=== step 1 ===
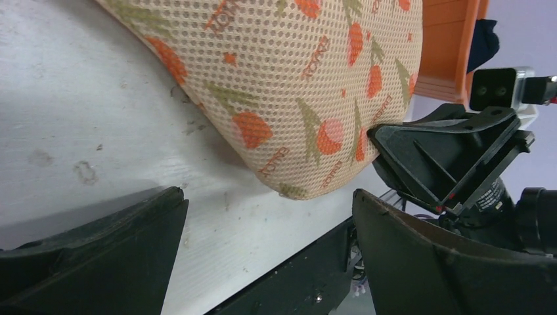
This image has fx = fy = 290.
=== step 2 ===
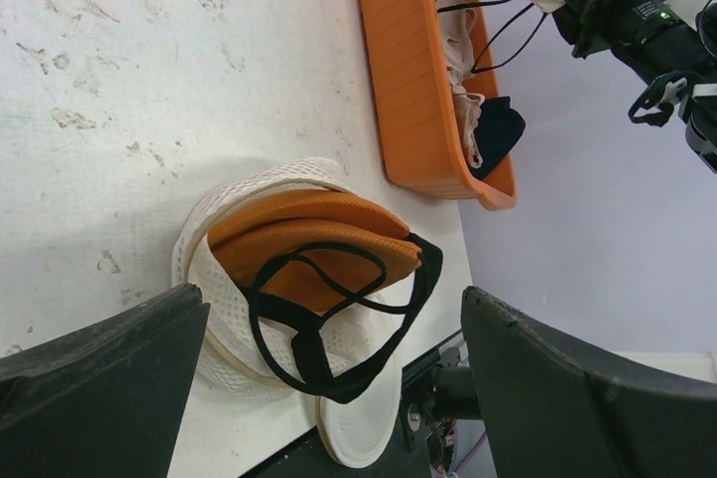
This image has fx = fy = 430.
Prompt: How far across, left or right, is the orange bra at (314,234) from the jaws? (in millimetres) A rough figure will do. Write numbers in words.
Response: twelve millimetres to the left

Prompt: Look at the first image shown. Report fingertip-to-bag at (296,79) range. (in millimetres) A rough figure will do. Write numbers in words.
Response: sixty millimetres

